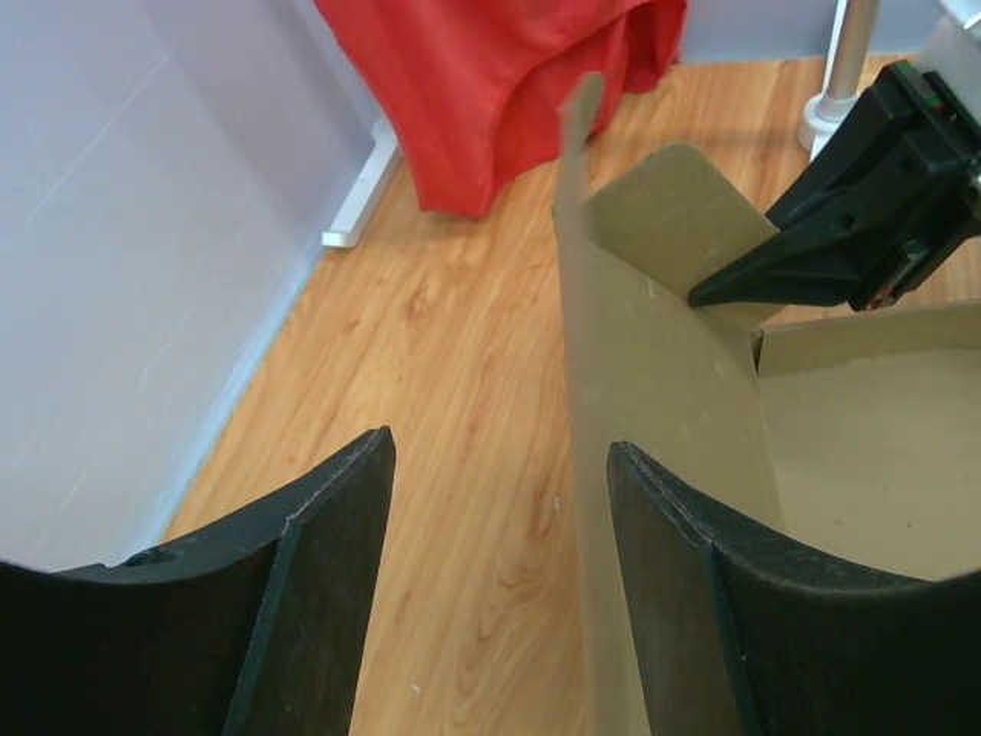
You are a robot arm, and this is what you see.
How long is a straight line from the fingertips to the box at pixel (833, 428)? [millimeters] around 335 mm
